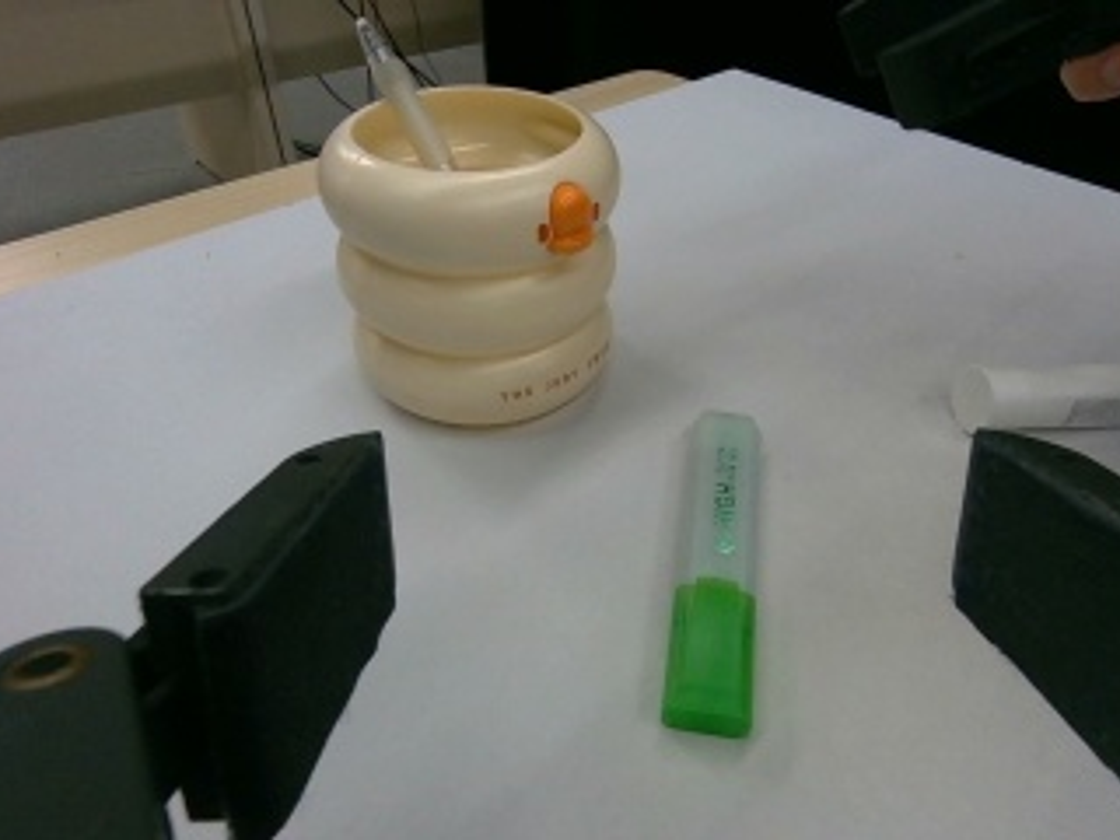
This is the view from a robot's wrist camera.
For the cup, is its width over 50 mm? Yes.
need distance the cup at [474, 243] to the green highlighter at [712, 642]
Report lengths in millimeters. About 138 mm.
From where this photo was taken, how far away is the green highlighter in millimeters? About 211 mm.
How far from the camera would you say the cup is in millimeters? About 234 mm.
